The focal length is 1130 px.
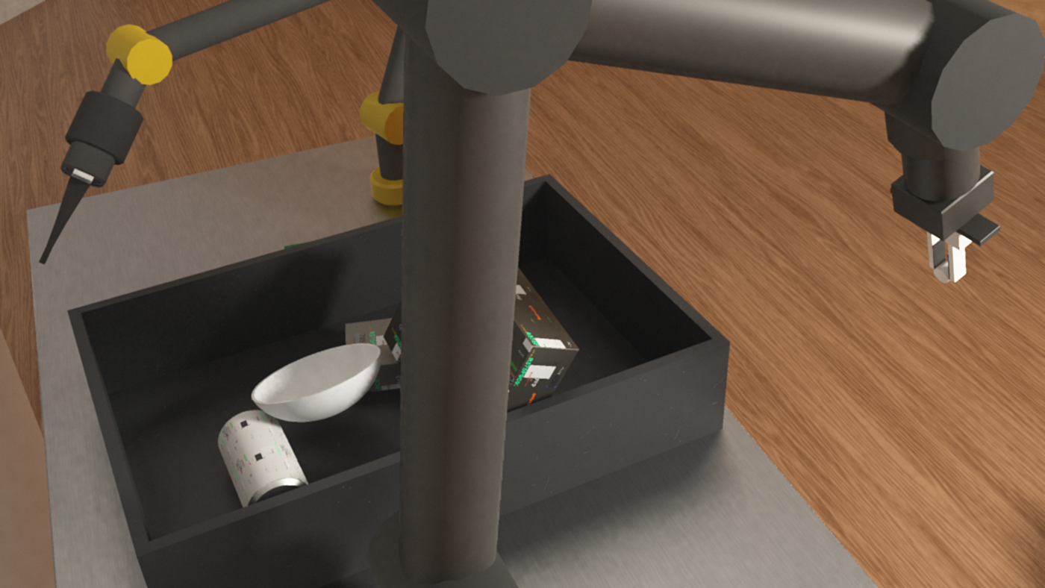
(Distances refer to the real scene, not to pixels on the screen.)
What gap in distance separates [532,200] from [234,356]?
0.417 meters

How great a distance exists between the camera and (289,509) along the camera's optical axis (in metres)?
0.999

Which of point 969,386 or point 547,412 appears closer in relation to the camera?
point 547,412

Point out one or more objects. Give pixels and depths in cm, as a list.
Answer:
- bowl (317, 380): 125.3 cm

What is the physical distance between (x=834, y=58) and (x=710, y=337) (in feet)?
1.496

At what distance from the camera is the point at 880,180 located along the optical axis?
112.57 inches

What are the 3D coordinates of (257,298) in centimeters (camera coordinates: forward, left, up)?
(133.2, 31.3, -0.6)

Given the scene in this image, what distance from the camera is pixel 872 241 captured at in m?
2.637

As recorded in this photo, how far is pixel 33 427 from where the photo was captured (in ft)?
5.994

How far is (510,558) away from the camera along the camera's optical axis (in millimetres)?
1086

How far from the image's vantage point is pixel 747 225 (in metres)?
2.713

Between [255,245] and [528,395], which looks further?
[255,245]

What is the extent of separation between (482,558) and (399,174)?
32.79 inches

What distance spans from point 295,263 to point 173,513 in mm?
329

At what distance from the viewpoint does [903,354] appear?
2.296 meters

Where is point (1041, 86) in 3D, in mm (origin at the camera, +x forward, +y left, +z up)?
(3257, -1500, 601)

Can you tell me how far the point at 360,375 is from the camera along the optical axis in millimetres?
1150

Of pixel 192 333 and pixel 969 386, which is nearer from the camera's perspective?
pixel 192 333
